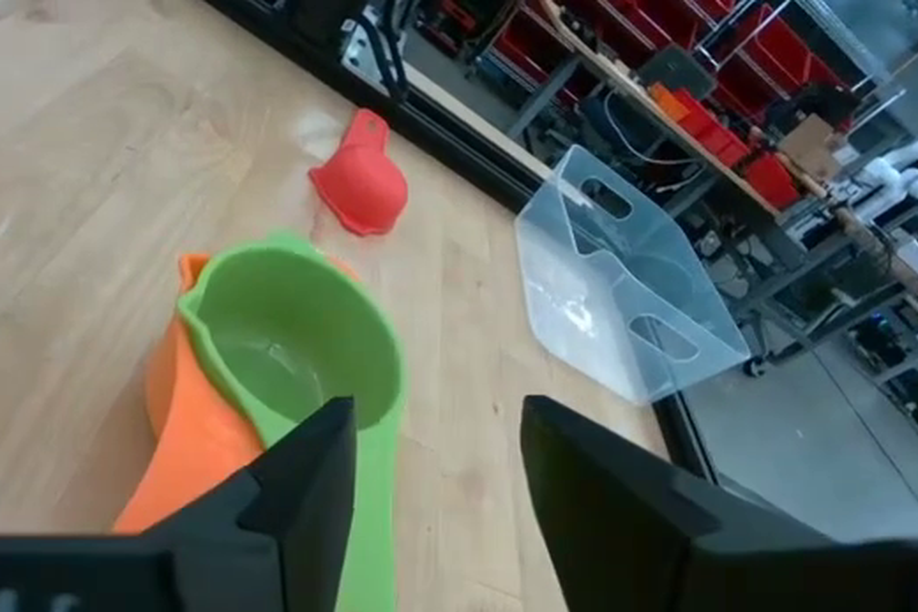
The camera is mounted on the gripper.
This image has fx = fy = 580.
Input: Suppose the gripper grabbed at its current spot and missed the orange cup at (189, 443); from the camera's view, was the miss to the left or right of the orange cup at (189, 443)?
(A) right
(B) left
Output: A
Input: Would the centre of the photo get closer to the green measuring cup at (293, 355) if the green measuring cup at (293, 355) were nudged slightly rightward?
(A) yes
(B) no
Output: A
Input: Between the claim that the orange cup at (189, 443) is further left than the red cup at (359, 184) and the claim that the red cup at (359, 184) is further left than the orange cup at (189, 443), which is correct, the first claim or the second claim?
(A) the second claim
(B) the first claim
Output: B
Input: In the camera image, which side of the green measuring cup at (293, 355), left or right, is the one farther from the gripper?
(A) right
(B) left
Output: B
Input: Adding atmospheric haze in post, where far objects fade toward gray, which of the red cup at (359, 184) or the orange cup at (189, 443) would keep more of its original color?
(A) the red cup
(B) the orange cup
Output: B
